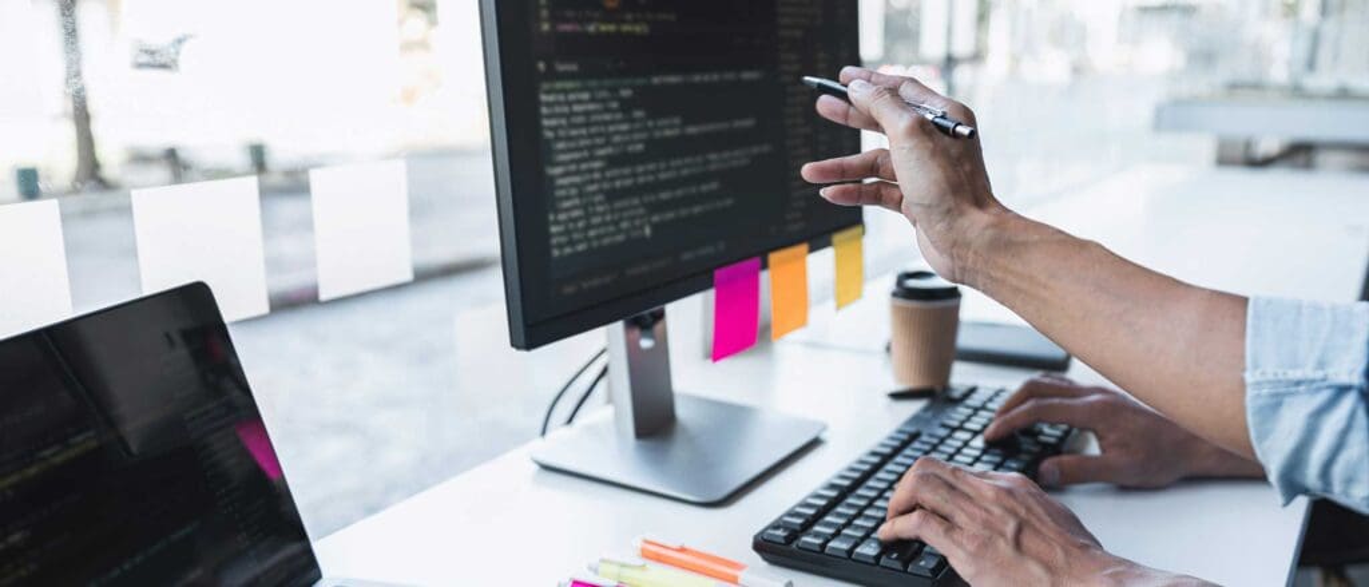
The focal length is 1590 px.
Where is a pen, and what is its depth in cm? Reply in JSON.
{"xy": [919, 108], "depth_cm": 114.7}
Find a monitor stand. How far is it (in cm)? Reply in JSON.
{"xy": [670, 429], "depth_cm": 141.3}
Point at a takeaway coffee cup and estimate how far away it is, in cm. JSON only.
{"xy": [923, 329], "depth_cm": 154.6}
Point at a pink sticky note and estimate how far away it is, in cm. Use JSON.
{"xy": [735, 306], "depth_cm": 139.9}
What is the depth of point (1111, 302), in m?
1.05
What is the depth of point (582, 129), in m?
1.22
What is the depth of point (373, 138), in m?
1.33
